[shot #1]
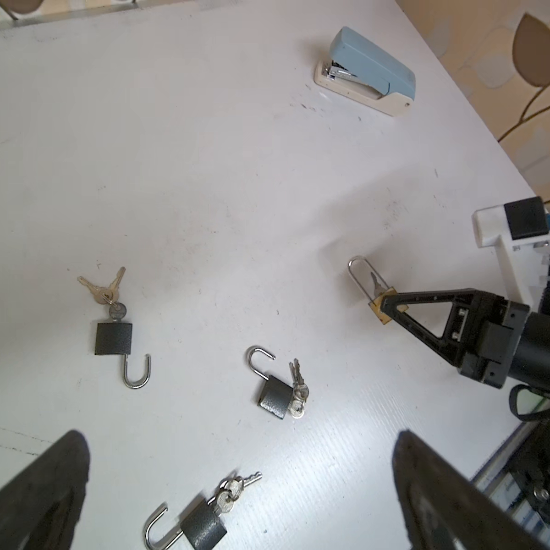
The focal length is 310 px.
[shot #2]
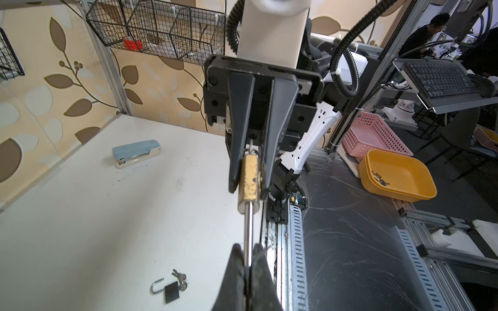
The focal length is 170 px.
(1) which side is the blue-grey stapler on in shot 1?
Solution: right
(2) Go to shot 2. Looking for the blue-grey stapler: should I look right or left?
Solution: left
